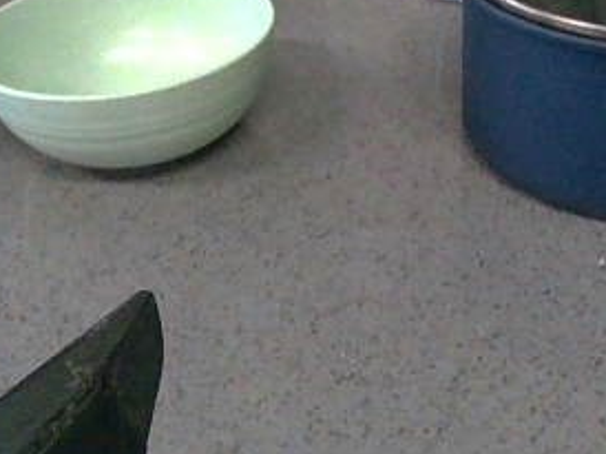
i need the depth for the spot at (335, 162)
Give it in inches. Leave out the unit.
15.6
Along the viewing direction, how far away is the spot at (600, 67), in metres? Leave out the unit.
0.298
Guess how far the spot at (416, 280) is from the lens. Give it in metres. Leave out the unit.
0.329
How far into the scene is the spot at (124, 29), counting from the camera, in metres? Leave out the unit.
0.454
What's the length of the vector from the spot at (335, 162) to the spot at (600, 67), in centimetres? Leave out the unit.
13.6
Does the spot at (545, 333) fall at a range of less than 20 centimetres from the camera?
No
